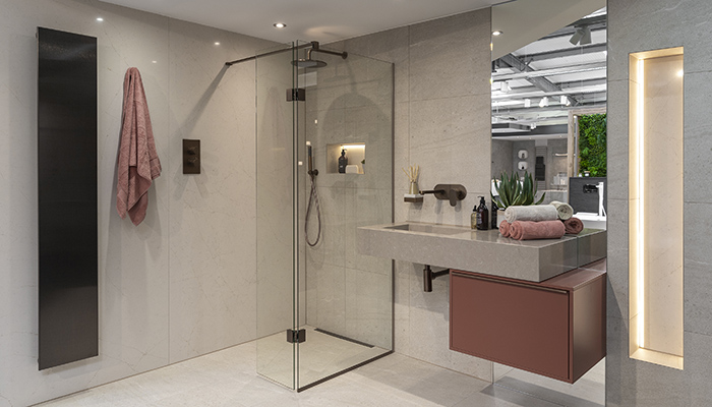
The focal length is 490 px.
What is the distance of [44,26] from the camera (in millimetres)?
2898

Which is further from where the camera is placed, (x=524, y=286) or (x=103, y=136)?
(x=103, y=136)

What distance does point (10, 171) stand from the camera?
2.79m

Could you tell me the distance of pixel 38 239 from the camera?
9.37 ft

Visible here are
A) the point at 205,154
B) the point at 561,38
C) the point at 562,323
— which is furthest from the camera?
the point at 205,154

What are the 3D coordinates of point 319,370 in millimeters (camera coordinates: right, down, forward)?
(-240, 1113, 3275)

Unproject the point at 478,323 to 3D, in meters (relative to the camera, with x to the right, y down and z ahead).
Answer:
(0.69, 0.67, 2.77)

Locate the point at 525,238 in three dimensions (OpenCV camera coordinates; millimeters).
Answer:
(911, 189, 2650)

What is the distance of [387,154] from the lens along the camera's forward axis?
3.68 m

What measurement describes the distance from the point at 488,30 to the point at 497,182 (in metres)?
0.99

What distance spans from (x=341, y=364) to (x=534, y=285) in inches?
59.9

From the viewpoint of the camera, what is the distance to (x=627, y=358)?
271 cm

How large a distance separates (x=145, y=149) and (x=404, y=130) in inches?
70.9

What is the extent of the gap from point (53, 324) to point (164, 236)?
0.88m

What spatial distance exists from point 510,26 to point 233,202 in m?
2.41

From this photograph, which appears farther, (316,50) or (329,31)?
(329,31)

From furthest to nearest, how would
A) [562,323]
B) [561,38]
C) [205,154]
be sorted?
[205,154]
[561,38]
[562,323]

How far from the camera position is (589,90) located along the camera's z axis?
9.25ft

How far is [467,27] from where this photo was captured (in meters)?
3.29

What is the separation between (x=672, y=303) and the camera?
2.62 meters

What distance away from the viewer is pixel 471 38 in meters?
3.27

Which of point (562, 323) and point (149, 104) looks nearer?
point (562, 323)

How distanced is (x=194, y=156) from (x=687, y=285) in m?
3.21
